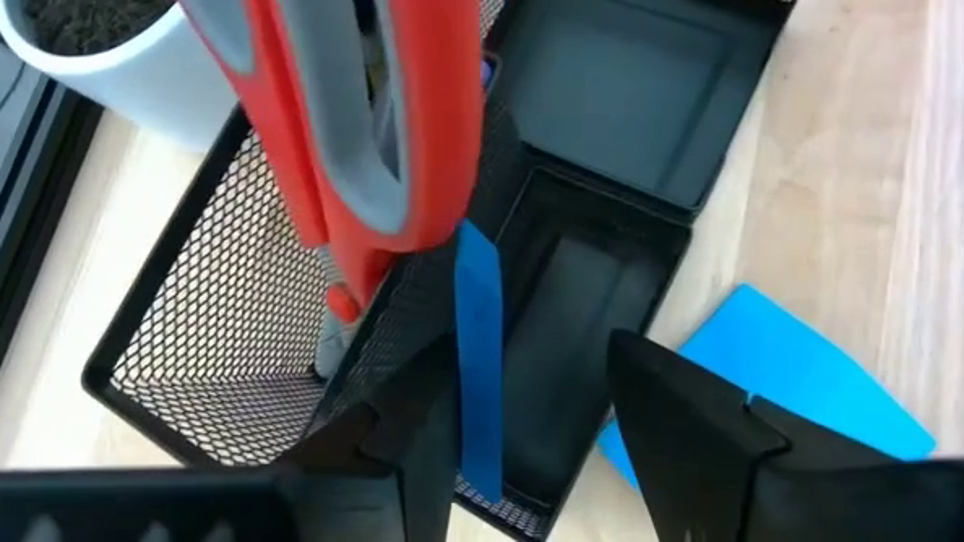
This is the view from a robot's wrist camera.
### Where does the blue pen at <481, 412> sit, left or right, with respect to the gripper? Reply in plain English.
Relative to the gripper, the blue pen at <481, 412> is on the left.

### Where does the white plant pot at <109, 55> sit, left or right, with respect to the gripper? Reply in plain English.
Relative to the gripper, the white plant pot at <109, 55> is on the left.

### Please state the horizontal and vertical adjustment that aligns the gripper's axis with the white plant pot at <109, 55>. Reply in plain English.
Aligning the claw with the white plant pot at <109, 55> in the gripper's frame takes 13.2 cm to the left and 5.9 cm up.

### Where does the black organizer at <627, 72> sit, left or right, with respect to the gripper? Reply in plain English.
Relative to the gripper, the black organizer at <627, 72> is on the right.

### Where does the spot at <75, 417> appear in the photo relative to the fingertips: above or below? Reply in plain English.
In the photo, the spot at <75, 417> is below the fingertips.

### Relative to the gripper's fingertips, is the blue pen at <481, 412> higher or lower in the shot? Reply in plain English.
In the shot, the blue pen at <481, 412> appears lower than the gripper's fingertips.

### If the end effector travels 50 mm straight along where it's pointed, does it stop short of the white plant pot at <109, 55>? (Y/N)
Y

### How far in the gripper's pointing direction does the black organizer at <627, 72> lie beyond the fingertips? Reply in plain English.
Measured along the approach axis, the fingertips are short of the black organizer at <627, 72> by 11.9 cm.

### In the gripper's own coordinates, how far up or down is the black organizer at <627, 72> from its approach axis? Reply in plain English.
In the gripper's frame, the vertical correction needed to align with the black organizer at <627, 72> is 5.3 cm up.

